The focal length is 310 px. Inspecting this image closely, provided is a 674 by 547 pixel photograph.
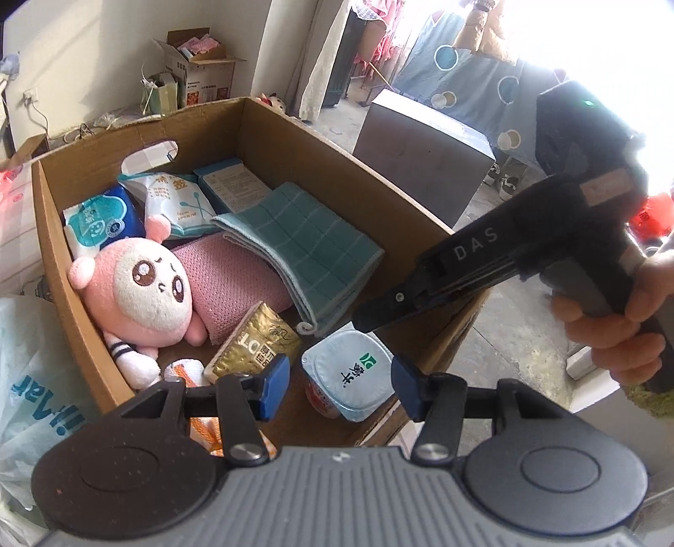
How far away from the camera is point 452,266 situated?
0.131m

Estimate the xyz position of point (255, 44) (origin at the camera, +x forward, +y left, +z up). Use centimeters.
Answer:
(117.0, 41.8, 120.2)

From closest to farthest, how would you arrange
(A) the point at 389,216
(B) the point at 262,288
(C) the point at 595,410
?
1. (B) the point at 262,288
2. (A) the point at 389,216
3. (C) the point at 595,410

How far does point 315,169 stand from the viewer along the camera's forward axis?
1.144ft

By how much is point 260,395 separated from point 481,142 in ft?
4.683

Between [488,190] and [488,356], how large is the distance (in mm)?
1369

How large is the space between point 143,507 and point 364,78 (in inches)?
105.85

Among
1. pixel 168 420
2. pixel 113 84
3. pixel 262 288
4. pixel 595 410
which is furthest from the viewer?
pixel 113 84

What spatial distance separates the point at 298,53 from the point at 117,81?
40.94 inches

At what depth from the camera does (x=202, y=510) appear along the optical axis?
0.040 metres

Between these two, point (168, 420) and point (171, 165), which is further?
point (171, 165)

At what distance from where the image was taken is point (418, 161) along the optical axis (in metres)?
1.197

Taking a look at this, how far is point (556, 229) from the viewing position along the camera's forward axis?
4.07 inches

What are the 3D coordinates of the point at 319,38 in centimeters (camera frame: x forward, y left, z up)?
(122.1, 10.4, 125.8)

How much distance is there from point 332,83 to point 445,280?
203.5cm

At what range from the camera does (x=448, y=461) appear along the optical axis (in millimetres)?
55

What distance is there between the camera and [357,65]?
1.787 m

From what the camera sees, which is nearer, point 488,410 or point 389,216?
point 488,410

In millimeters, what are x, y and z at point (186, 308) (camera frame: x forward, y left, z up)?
(221, 118, -16)

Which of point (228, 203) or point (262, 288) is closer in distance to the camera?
point (262, 288)

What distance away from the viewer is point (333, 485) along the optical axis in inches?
1.94

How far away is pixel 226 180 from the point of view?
0.354 meters

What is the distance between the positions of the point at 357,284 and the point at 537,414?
0.255 m
